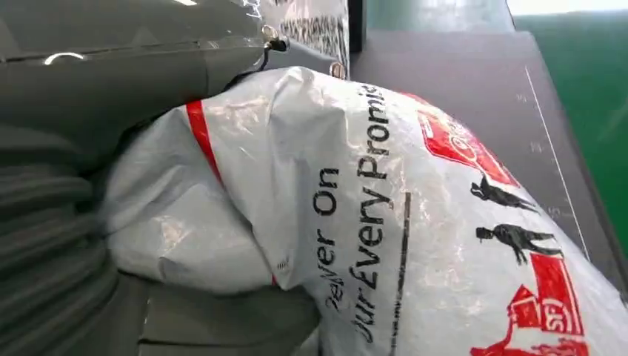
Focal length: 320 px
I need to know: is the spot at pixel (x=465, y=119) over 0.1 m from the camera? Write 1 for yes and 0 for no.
1

